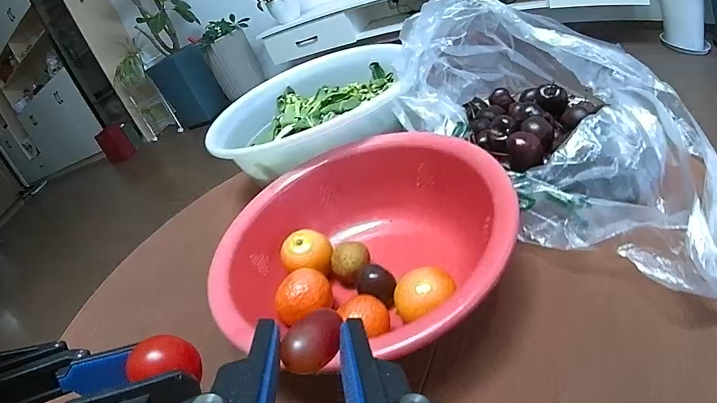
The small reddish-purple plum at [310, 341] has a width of 1.7 centimeters.
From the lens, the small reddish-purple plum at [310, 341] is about 12.3 centimeters away.
